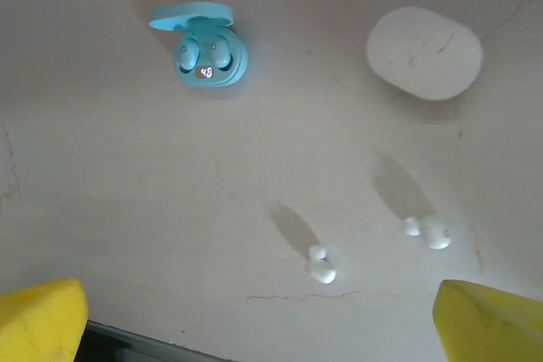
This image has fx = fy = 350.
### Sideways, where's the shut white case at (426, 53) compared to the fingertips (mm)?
86 right

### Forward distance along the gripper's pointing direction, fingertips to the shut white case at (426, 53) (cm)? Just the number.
12.2

